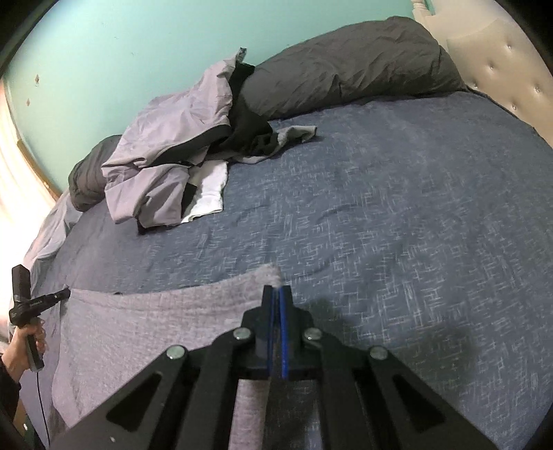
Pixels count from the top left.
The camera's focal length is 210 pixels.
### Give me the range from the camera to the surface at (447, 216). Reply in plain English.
Maybe 189 mm.

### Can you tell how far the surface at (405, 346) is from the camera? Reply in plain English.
Approximately 135 mm.

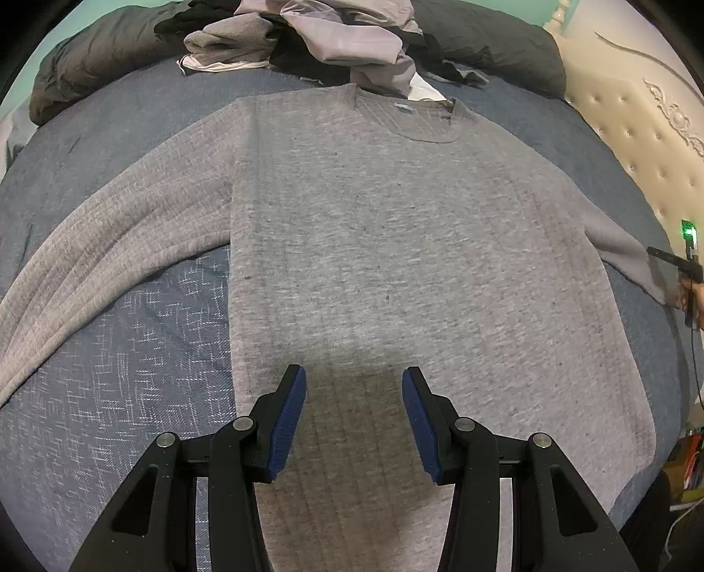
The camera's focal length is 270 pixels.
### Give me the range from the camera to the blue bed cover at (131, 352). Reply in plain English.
Maybe 137 mm.

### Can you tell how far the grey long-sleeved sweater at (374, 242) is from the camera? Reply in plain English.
Approximately 190 mm.

